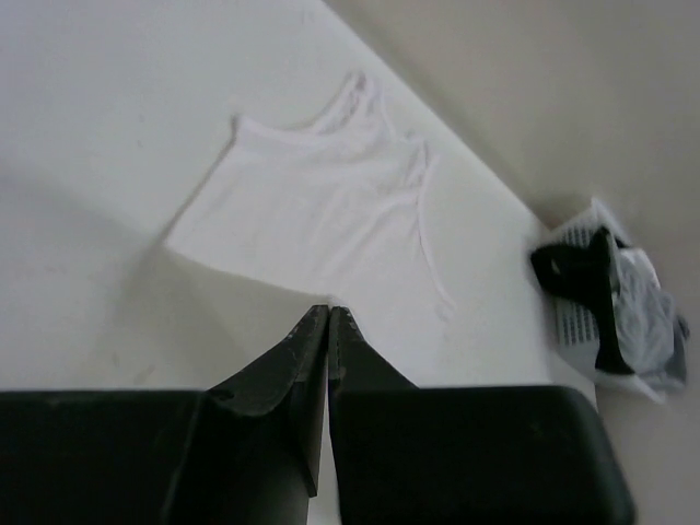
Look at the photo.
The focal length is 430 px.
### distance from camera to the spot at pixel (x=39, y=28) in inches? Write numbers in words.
twelve inches

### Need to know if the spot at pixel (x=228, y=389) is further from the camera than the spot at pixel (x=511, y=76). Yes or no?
no

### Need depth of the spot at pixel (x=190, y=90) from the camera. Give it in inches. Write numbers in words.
fifteen inches

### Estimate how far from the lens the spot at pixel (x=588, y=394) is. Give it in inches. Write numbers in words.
thirty-two inches

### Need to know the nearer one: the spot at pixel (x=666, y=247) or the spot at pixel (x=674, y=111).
the spot at pixel (x=674, y=111)

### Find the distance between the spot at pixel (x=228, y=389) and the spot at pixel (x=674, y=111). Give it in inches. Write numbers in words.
thirty-two inches

